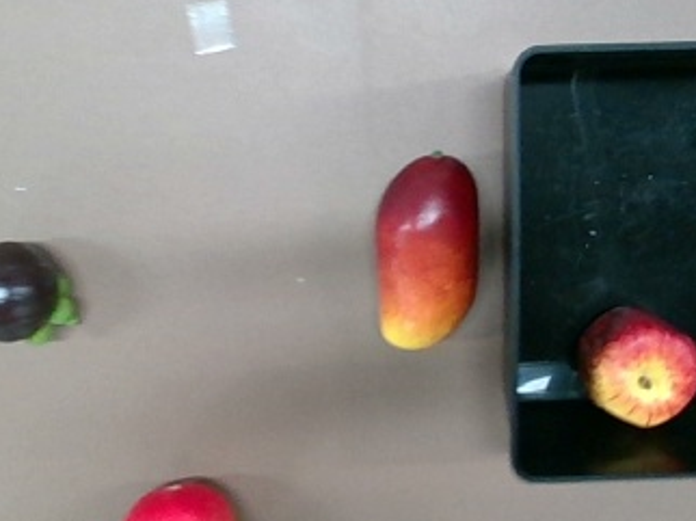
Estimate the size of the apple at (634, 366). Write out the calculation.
True size ≈ 7.6 cm
Opposite edges: (581, 335), (693, 401)
Apparent size = sqrt((693 - 581)^2 + (401 - 335)^2) = 130 px
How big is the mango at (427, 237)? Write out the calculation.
True size ≈ 11.5 cm
Opposite edges: (427, 156), (427, 346)
Apparent size = 346 - 156 = 190 px
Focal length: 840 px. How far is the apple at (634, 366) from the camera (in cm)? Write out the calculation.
Distance from the camera = focal length * true size / apparent size = 840 * 7.6 / 130 = 49.1 cm
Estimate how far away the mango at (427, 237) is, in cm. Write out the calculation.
Distance from the camera = focal length * true size / apparent size = 840 * 11.5 / 190 = 50.8 cm
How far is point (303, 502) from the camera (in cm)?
58.7
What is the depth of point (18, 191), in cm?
54.1
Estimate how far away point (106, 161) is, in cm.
53.6
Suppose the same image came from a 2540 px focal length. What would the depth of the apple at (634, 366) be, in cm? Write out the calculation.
Distance from the camera = focal length * true size / apparent size = 2540 * 7.6 / 130 = 148.5 cm
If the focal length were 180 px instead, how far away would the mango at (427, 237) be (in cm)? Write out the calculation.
Distance from the camera = focal length * true size / apparent size = 180 * 11.5 / 190 = 10.9 cm
